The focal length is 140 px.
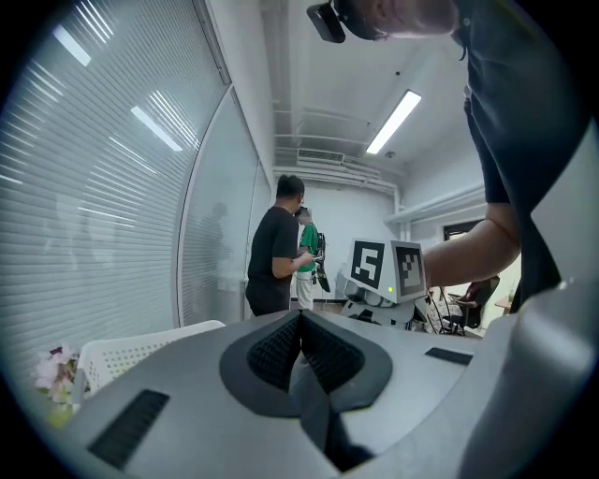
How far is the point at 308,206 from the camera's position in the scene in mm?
3081

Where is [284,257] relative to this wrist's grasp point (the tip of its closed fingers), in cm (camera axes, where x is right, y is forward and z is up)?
(-7.9, 60.1, -3.3)

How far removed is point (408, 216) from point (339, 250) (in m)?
1.640

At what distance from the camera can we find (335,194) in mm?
3129

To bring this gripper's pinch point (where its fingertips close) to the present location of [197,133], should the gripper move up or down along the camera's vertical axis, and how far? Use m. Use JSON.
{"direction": "up", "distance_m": 0.691}

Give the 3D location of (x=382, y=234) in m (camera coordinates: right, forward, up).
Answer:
(1.995, 3.085, 0.158)

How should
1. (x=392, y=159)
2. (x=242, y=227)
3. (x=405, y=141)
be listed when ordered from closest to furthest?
(x=242, y=227), (x=405, y=141), (x=392, y=159)

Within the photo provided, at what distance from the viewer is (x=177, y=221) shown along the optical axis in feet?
1.977

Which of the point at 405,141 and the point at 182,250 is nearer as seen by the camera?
the point at 182,250

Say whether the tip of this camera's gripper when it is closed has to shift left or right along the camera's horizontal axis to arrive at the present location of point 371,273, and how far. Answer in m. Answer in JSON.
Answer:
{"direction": "right", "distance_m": 0.074}

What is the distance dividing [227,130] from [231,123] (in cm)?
10.4

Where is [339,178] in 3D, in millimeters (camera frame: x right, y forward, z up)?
(863, 2808, 1346)

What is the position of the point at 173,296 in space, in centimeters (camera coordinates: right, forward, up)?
(-66.9, 57.7, -29.5)

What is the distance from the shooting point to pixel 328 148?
273.9cm

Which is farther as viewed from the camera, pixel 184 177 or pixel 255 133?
pixel 255 133

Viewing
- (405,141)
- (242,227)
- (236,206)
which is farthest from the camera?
(405,141)

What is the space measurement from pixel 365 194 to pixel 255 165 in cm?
263.0

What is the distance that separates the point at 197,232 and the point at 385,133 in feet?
8.027

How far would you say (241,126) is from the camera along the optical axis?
111.7 centimetres

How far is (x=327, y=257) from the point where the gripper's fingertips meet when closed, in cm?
297.2

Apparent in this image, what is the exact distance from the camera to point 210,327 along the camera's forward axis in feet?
1.078

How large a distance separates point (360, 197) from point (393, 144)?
137.5 centimetres

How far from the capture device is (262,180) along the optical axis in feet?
7.128

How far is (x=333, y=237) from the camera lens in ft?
9.988

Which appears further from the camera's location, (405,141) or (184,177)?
(405,141)

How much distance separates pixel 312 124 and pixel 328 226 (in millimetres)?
2088

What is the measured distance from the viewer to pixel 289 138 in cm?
257.4
